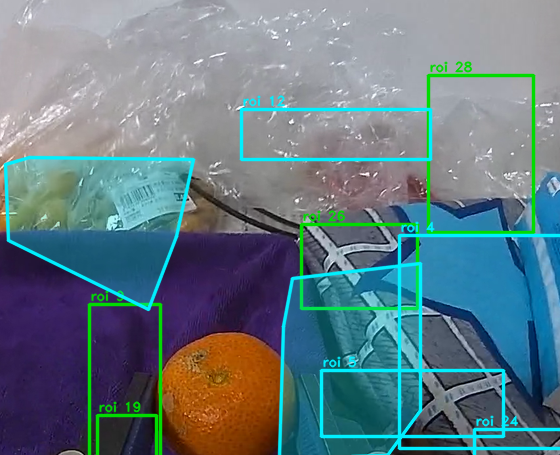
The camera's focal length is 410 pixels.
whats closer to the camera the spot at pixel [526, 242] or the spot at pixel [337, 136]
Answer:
The spot at pixel [526, 242]
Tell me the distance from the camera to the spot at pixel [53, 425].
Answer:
Roughly 145 millimetres
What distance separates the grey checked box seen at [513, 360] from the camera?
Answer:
Roughly 166 millimetres
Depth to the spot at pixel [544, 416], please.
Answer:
Roughly 138 millimetres
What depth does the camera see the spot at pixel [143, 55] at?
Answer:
Roughly 313 millimetres
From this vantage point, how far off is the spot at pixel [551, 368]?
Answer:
Roughly 152 millimetres
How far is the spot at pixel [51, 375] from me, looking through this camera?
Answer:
Roughly 168 millimetres
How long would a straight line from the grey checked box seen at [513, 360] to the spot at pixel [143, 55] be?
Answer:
Roughly 344 millimetres
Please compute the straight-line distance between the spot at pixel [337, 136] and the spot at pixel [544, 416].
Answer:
Roughly 251 millimetres
